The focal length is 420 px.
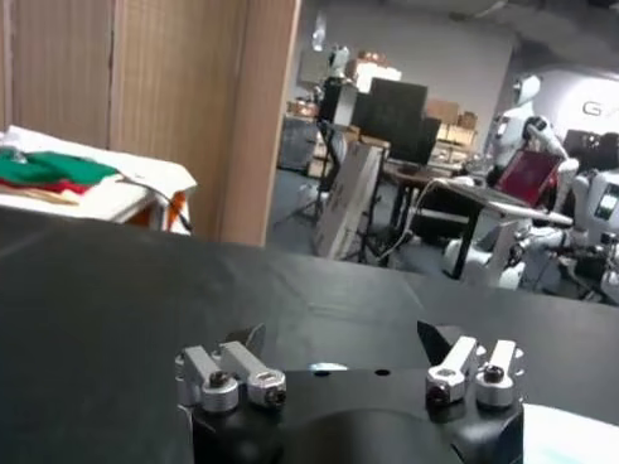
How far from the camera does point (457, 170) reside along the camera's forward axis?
3234 millimetres

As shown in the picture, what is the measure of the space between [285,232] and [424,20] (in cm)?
520.2

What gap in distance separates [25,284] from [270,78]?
49.83 inches

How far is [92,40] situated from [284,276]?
152.0cm

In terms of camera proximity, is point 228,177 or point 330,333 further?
point 228,177

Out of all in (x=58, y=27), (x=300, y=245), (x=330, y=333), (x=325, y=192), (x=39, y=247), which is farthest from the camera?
(x=325, y=192)

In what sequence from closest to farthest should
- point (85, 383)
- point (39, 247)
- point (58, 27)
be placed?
1. point (85, 383)
2. point (39, 247)
3. point (58, 27)

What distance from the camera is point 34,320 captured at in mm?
385

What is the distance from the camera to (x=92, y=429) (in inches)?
11.19

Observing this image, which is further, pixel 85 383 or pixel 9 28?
pixel 9 28

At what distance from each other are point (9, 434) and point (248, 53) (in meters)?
1.72

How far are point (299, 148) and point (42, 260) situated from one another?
5.68 meters

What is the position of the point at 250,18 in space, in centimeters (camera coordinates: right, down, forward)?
(-24.6, -89.5, 174.3)

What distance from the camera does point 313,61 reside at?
7.00 m

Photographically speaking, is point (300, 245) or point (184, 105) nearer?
point (184, 105)

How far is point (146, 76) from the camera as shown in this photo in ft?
5.49

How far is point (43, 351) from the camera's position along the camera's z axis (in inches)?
13.76

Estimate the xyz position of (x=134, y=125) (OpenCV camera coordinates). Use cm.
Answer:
(-71.0, -43.2, 170.8)

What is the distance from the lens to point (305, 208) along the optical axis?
3.89 metres

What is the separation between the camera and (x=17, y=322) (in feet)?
1.24

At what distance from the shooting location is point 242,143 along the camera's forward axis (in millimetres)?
1797

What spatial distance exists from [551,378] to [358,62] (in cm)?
749.7

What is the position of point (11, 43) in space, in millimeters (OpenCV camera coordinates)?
(-1235, -783, 1764)
